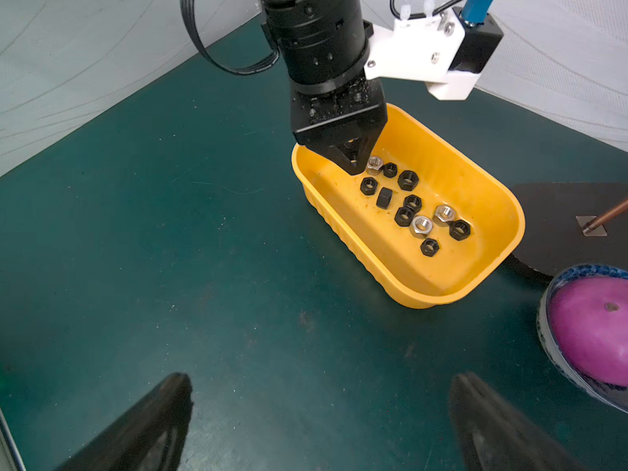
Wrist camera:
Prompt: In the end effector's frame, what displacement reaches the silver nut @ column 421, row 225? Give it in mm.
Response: right: 135 millimetres; down: 55 millimetres; forward: 255 millimetres

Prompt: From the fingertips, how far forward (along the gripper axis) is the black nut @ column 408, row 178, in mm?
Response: roughly 310 millimetres

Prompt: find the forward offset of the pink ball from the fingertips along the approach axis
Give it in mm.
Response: roughly 96 millimetres

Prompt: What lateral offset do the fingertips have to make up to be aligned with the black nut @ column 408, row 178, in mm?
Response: right: 129 millimetres

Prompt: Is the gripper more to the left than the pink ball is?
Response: yes

